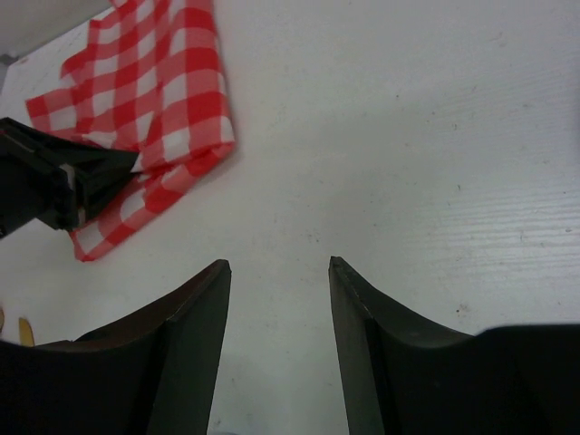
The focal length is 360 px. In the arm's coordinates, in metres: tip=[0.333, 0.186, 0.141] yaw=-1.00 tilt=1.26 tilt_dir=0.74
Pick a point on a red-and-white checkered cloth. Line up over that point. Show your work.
Red-and-white checkered cloth: pixel (143, 90)
Spot straight below the gripper: (362, 297)
Offset right in the image ≈ -0.215 m
Offset up in the image ≈ 0.235 m
Image right, in the arm's axes = (cos(yaw), sin(yaw)) = (cos(-1.00), sin(-1.00)) = (0.540, -0.841)
Image up, in the arm's axes = (-sin(yaw), cos(yaw)) = (0.841, 0.540)
Move = offset right · image right + offset up · image up = -0.215 · (0.540, -0.841) + 0.235 · (0.841, 0.540) = (0.082, 0.308) m
Goal = tip + move = (0.333, 0.186) + (0.082, 0.308) = (0.415, 0.494) m
Length of the move = √(0.082² + 0.308²) = 0.319 m
Lined up to begin with (within 0.02 m)? 0.319 ≥ 0.02, so no
